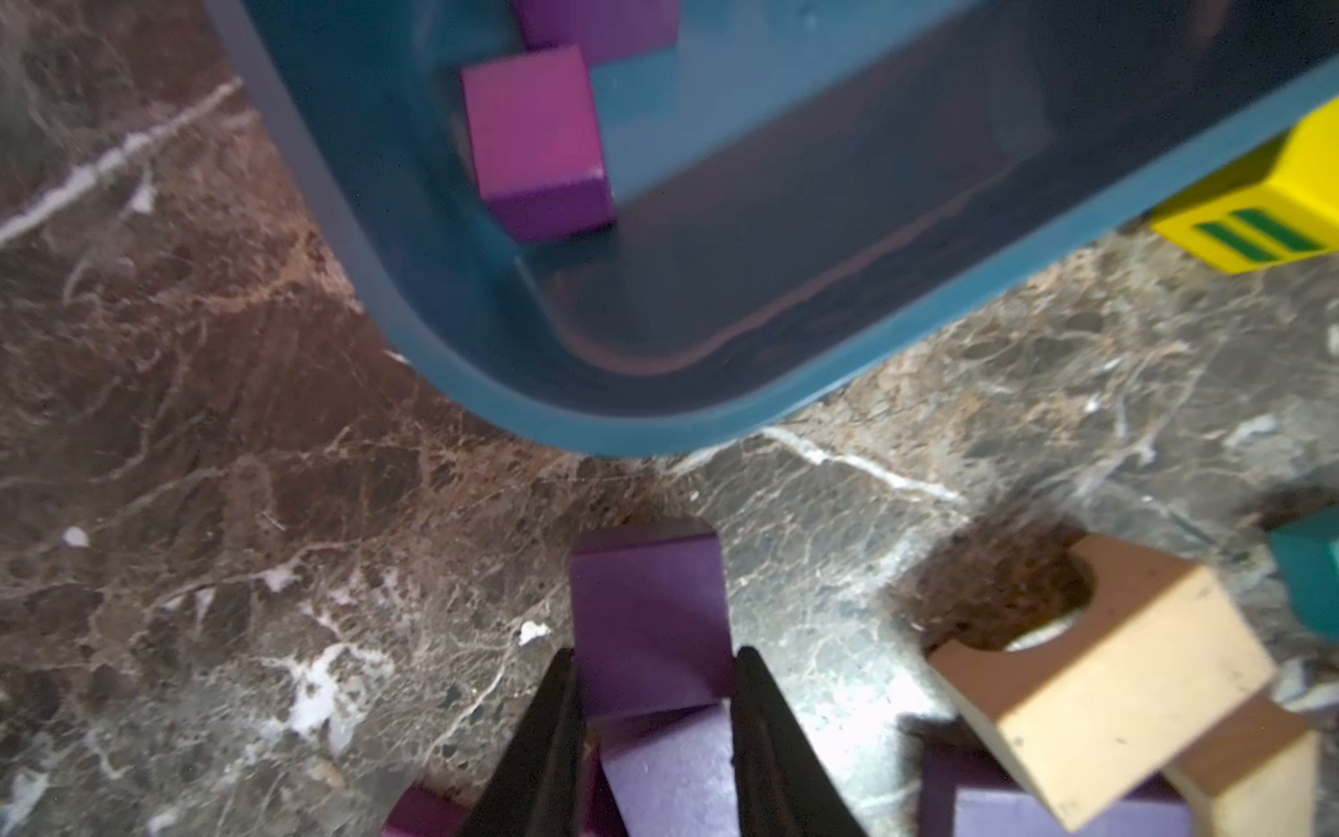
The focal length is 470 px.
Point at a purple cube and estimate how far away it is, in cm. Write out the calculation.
Location: (537, 152)
Edge pixels: (472, 160), (599, 135)
Apparent size = √((599 - 472)² + (160 - 135)²) = 129 px
Real size ≈ 2.9 cm
Depth = focal length × real size / apparent size = 470 × 2.9 / 129 = 10.6 cm
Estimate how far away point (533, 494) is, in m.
0.136
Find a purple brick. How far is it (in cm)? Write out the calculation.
Location: (616, 30)
Edge pixels: (522, 32), (678, 32)
Apparent size = 678 - 522 = 156 px
Real size ≈ 4.2 cm
Depth = focal length × real size / apparent size = 470 × 4.2 / 156 = 12.7 cm
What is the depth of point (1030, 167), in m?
0.131
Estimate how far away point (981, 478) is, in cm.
13.5
